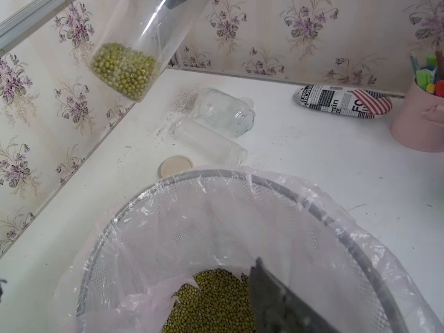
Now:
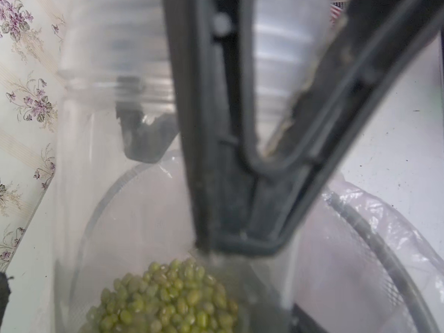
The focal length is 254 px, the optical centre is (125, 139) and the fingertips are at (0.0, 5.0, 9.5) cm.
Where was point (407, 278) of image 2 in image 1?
[395, 306]
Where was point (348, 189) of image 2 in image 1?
[358, 230]
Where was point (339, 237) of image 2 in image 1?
[344, 269]
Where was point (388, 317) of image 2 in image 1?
out of view
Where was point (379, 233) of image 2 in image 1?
[378, 268]
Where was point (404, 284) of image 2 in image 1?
[392, 311]
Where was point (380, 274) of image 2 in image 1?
[373, 305]
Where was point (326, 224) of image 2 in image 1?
[333, 256]
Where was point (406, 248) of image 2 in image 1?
[398, 283]
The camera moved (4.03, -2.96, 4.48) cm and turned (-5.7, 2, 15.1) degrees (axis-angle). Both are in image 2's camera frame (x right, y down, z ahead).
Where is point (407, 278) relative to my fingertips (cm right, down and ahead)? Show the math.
In image 1: (395, 306)
Lens distortion: small
With the camera's turn undone = (395, 306) rotated by (5.7, -2, -15.1) degrees = (394, 200)
Shift in y = 200 - 278 = -78 px
Pixels from centre = 200 - 139 = 61 px
Depth = (focal length · move down - pixels from centre · move ahead) / shift = (254 · (-2.96) - 61 · 4.48) / (-78) = (-751.84 - 273.28) / (-78) = -1025.12 / (-78) = 13.1 cm
Right of the camera ≈ 14.6 cm
Down from the camera ≈ 6.7 cm
Offset = (right, down, depth) - fingertips = (14.6, 6.7, 13.1) - (0.0, 5.0, 9.5) = (14.6, 1.7, 3.6) cm
Between the fingers? no
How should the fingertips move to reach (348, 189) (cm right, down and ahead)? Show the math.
In image 1: (358, 230)
Lens distortion: small, but non-square pixels can throw off triangulation
Depth ≈ 15.1 cm
Right of the camera ≈ 13.3 cm
Down from the camera ≈ 2.8 cm
Offset = (right, down, depth) - fingertips = (13.3, 2.8, 15.1) - (0.0, 5.0, 9.5) = (13.3, -2.2, 5.6) cm
Between the fingers? no
